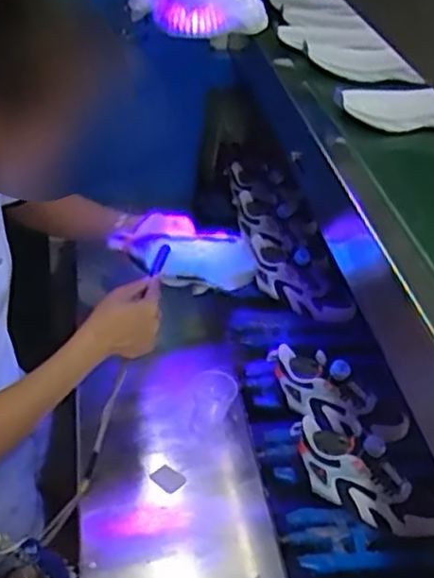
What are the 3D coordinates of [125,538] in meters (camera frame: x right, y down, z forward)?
(-0.105, 0.286, 0.793)

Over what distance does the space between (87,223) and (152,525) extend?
1.566 feet

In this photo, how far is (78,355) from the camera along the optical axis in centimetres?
78.8

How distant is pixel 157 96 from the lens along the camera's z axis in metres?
1.123

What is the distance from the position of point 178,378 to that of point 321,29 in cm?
51.8

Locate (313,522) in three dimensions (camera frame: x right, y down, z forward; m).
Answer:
(0.119, 0.290, 0.860)

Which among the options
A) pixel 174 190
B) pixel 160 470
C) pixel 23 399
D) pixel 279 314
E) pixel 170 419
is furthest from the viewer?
pixel 174 190

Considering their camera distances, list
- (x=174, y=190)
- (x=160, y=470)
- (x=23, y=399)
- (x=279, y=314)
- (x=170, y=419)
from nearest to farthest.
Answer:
(x=23, y=399), (x=160, y=470), (x=170, y=419), (x=279, y=314), (x=174, y=190)

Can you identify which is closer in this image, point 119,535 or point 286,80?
point 119,535

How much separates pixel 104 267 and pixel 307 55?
1.875ft

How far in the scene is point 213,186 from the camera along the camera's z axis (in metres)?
1.355

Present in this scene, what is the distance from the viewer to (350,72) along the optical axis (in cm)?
91.6

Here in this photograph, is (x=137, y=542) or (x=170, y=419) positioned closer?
(x=137, y=542)

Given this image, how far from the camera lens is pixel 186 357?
40.24 inches

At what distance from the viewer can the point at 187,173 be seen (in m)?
1.315

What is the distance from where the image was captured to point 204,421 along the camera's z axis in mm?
933

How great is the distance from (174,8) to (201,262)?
0.329 metres

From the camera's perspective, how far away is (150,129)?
119.2 centimetres

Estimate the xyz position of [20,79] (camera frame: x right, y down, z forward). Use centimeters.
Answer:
(-29.2, -30.9, 107.1)

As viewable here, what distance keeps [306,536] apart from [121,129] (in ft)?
2.297

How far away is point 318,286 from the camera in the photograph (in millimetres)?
1139

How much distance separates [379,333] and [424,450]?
0.538ft

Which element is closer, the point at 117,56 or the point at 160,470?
the point at 160,470
